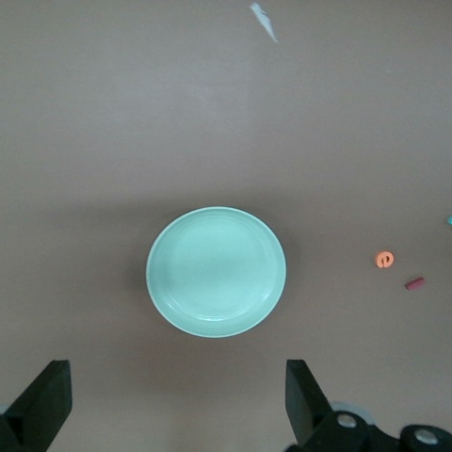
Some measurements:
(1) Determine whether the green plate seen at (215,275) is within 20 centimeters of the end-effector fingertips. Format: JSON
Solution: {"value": false}
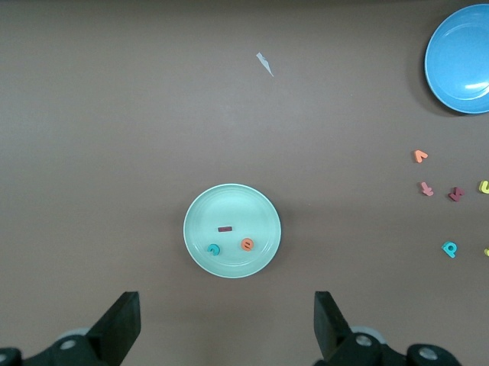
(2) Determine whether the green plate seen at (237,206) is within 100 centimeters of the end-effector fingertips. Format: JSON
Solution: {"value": true}
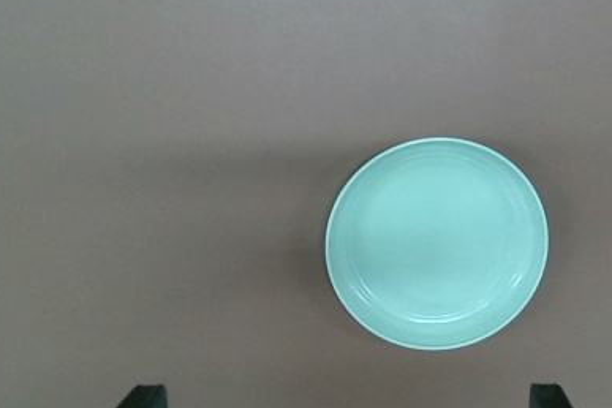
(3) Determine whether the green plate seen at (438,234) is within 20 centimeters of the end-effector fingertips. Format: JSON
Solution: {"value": false}
